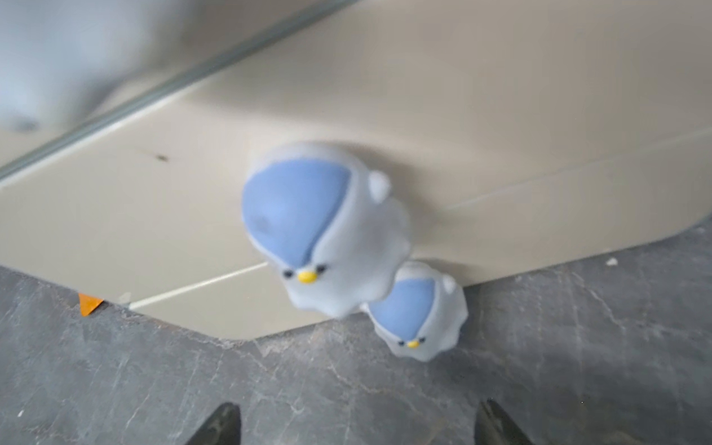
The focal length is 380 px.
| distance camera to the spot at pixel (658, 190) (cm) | 9.0 |
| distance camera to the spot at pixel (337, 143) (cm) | 6.7 |
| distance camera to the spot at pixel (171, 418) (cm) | 16.7 |
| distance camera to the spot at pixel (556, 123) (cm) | 6.7 |
